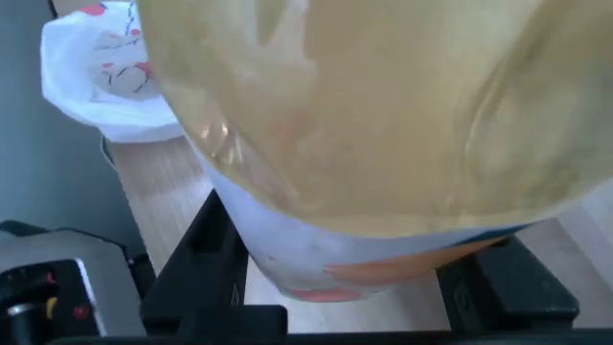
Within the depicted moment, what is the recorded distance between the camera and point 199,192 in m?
0.370

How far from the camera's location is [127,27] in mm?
390
